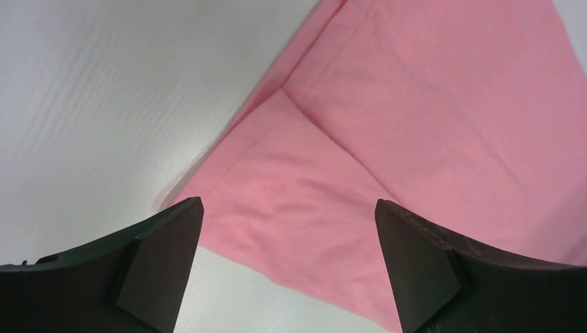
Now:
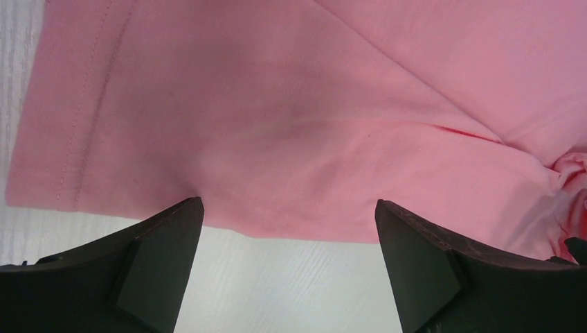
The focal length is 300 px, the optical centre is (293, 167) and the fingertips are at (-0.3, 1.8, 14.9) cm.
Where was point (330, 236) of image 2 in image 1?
[323, 297]
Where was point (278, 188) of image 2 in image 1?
[301, 254]
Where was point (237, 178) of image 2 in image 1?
[278, 242]
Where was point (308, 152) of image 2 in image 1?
[325, 236]
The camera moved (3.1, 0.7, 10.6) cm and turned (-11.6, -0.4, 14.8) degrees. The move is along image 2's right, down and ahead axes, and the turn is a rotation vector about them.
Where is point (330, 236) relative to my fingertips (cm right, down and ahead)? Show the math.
In image 1: (323, 297)
Lens distortion: small, but the parallax is too slight for a reliable depth
Estimated depth ≈ 22.4 cm
Right of the camera = (x − centre x) × depth / focal length = (330 − 293) × 22.4 / 300 = 2.8 cm
Down from the camera = (y − centre y) × depth / focal length = (236 − 167) × 22.4 / 300 = 5.2 cm
From the fingertips = (right, down, depth) − fingertips = (2.8, 5.2, 22.4) − (-0.3, 1.8, 14.9) = (3.1, 3.4, 7.5) cm
Between the fingers? no
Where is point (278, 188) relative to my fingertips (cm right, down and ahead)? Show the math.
In image 1: (301, 254)
Lens distortion: small
Corrected for the turn = (301, 254) rotated by (11.6, 0.4, -14.8) degrees = (316, 187)
Disparity in x = 316 − 278 = 38 px
Pixels from centre = 316 − 293 = 23 px
Depth = (focal length × move right − pixels from centre × move ahead) / disparity = (300 × 3.1 − 23 × 10.6) / 38 = (930 − 243.8) / 38 = 686.2 / 38 = 18.1 cm
Right of the camera = (x − centre x) × depth / focal length = (278 − 293) × 18.1 / 300 = -0.9 cm
Down from the camera = (y − centre y) × depth / focal length = (188 − 167) × 18.1 / 300 = 1.3 cm
From the fingertips = (right, down, depth) − fingertips = (-0.9, 1.3, 18.1) − (-0.3, 1.8, 14.9) = (-0.6, -0.5, 3.2) cm
Between the fingers? no
